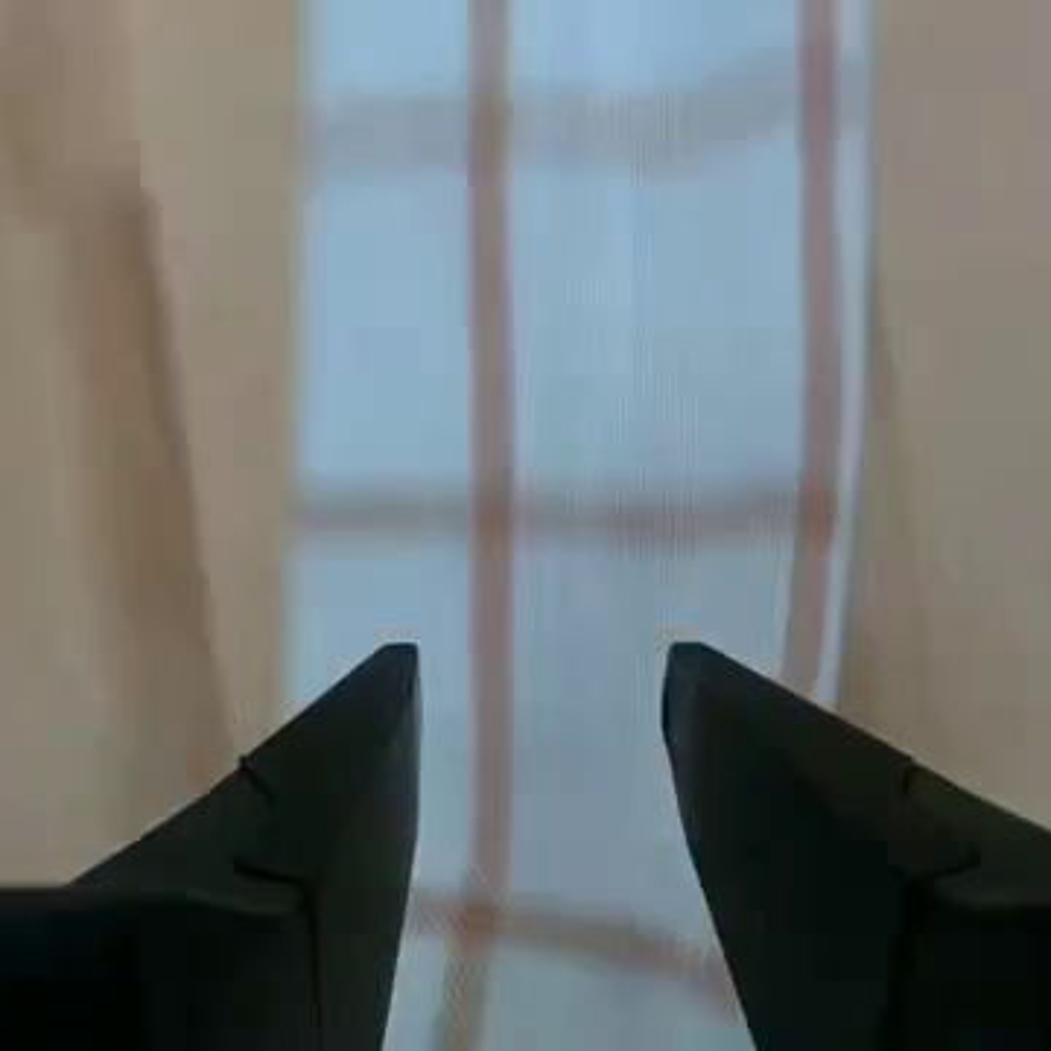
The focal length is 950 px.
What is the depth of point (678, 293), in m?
0.178
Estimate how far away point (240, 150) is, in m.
0.199
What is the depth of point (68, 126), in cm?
20.7
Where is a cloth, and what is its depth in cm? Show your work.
Location: (579, 264)
Edge pixels: (299, 515), (848, 529)
Span in the image = sqrt((848 - 299)**2 + (529 - 515)**2) = 549 px
Real span ~ 10.5 cm
Depth = focal length * real span / span in the image = 950 * 10.5 / 549 = 18.2 cm
